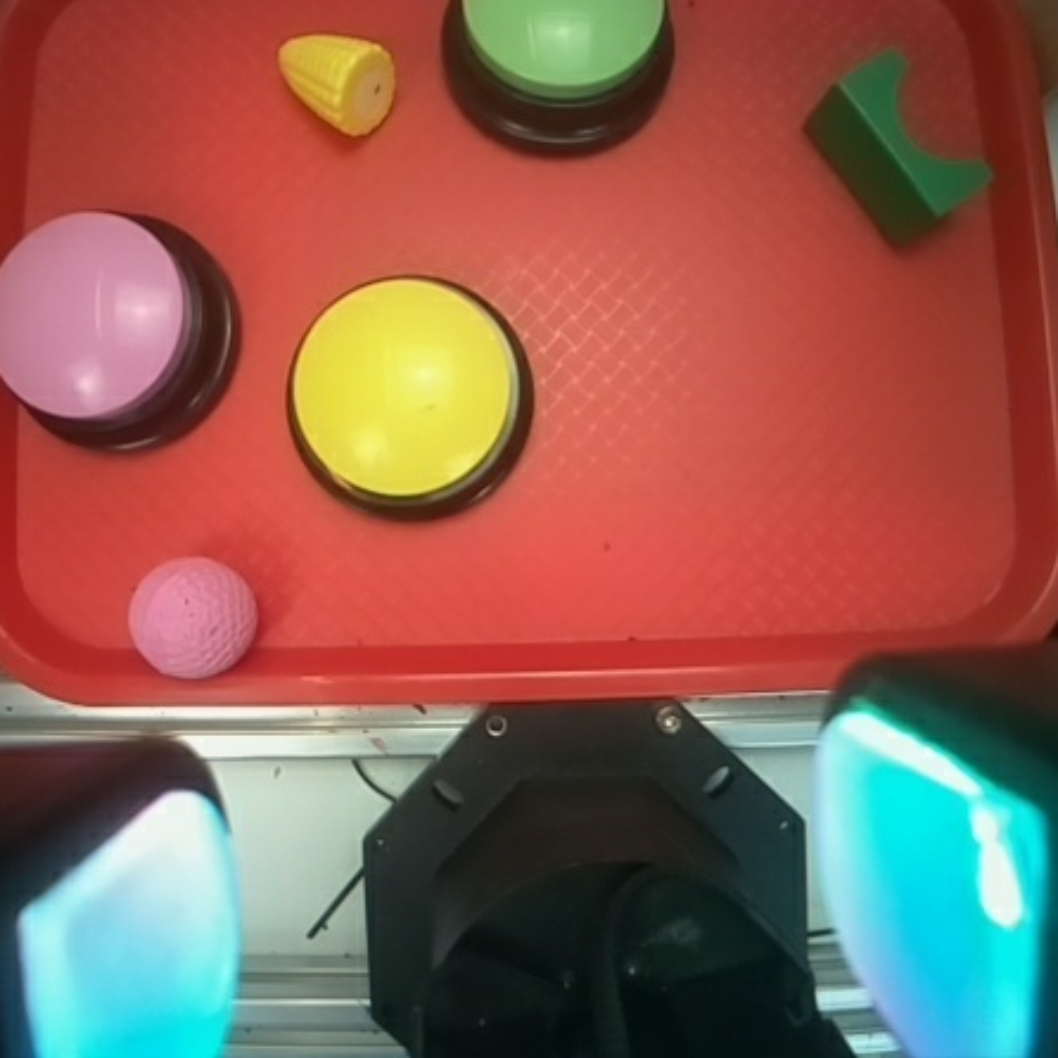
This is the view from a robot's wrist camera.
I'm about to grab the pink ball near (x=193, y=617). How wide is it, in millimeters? approximately 40 millimeters
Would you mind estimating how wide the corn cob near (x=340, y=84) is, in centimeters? approximately 3.9 centimeters
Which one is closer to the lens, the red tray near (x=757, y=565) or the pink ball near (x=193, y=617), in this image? the pink ball
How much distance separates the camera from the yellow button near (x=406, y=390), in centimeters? approximately 25.4 centimeters
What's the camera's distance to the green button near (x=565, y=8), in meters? approximately 0.263 meters
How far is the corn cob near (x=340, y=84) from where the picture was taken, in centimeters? approximately 26.8 centimeters
